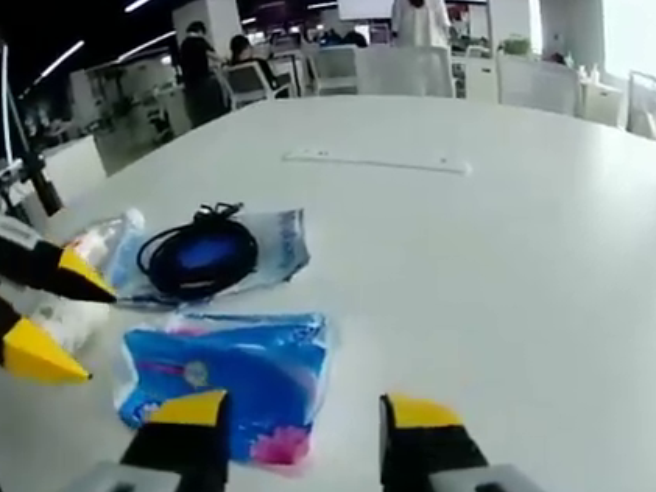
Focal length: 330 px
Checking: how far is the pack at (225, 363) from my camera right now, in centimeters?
about 18.2 centimeters
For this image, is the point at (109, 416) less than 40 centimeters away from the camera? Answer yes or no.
yes
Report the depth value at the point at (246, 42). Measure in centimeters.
about 245.6 centimeters
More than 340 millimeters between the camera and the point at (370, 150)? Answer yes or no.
yes
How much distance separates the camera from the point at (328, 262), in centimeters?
about 29.3 centimeters
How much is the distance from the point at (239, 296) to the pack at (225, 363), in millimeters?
about 88 millimeters
